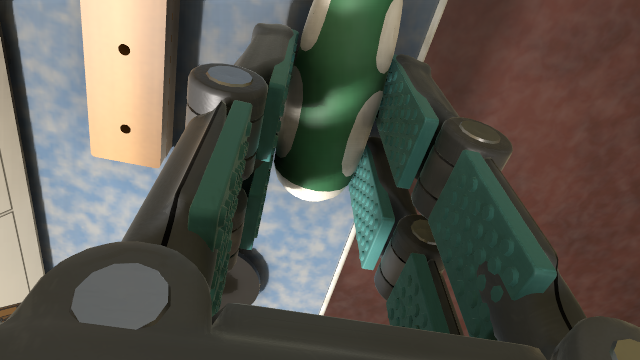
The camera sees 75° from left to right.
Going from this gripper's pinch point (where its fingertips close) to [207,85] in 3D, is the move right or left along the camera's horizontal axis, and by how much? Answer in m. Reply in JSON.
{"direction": "left", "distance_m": 0.023}

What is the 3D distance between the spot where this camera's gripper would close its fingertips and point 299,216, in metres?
0.067

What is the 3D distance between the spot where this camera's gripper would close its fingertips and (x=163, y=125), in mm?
59

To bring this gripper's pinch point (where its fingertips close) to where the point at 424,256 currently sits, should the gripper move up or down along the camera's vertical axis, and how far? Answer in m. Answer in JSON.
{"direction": "down", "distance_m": 0.031}

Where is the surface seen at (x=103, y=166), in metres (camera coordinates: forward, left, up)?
(0.171, 0.088, 0.006)

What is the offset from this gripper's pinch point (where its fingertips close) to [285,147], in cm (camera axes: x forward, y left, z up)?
(0.3, 1.3, -0.2)

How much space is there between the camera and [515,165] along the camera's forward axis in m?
1.110

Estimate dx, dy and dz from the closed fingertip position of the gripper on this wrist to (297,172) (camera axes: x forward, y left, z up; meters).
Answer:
(0.004, 0.009, -0.010)

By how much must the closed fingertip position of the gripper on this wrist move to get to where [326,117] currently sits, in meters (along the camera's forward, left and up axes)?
(-0.008, 0.000, 0.005)

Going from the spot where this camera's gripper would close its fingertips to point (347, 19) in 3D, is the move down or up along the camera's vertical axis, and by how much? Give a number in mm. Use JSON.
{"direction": "up", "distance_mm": 29}

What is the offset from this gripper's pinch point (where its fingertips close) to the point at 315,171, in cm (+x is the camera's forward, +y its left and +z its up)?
(0.2, 0.3, -1.0)

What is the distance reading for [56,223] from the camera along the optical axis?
18.8 cm

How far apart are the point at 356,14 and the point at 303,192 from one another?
0.188 ft

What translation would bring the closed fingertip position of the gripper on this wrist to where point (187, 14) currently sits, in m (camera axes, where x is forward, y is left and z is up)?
(0.009, 0.046, 0.042)

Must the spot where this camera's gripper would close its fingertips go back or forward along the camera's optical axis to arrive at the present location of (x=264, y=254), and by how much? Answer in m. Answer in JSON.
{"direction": "forward", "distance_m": 0.072}

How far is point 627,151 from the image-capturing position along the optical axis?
3.576 feet

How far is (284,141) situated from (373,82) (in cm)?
3.3

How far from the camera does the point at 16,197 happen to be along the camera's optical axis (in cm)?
16.7

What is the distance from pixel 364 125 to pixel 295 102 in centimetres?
2.2

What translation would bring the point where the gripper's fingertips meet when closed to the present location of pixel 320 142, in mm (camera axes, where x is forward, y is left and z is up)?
(-4, 2, -1)
